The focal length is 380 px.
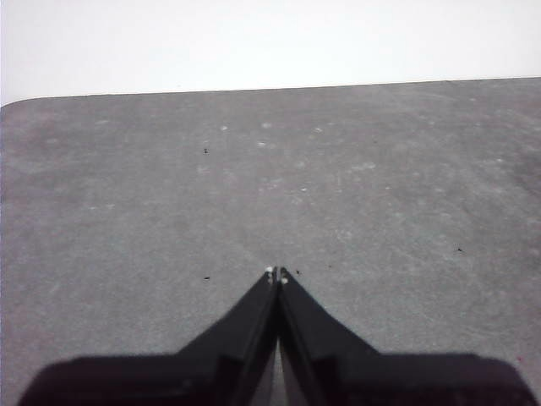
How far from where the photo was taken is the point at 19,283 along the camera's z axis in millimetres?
299

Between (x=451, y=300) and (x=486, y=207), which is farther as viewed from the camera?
(x=486, y=207)

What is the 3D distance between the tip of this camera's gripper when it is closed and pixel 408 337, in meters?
0.168

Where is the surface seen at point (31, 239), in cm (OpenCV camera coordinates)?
(-22.0, 3.3, 34.6)

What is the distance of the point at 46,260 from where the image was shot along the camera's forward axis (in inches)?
12.69

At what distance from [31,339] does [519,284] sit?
1.173ft

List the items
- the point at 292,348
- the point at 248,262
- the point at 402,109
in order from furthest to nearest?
the point at 402,109
the point at 248,262
the point at 292,348

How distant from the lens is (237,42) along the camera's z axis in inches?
27.94

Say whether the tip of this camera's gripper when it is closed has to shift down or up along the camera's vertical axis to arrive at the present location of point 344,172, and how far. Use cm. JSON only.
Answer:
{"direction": "up", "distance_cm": 6.4}

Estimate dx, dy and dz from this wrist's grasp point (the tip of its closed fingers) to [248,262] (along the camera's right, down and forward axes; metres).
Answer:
(-0.023, 0.023, 0.189)

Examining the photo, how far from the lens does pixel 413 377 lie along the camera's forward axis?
53mm

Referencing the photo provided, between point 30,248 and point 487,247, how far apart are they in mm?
401

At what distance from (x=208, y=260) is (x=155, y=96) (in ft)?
1.612

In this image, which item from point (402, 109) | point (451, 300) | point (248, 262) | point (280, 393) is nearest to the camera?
point (280, 393)

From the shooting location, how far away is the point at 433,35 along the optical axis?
0.758 m

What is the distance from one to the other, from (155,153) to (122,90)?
0.294 metres

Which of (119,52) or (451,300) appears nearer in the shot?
(451,300)

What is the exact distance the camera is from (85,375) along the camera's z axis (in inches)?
2.11

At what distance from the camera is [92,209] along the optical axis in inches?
15.27

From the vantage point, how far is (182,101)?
695mm

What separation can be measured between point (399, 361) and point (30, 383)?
253mm

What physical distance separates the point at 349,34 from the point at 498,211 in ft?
1.576

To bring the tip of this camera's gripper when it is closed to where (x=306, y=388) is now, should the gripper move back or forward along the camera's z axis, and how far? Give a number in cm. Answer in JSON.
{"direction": "back", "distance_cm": 5.2}

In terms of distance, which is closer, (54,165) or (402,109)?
(54,165)

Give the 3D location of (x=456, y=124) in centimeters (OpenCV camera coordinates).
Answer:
(28.2, -12.3, 60.3)

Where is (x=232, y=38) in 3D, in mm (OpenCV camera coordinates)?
(-82, -301, 704)

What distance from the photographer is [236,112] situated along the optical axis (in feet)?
2.124
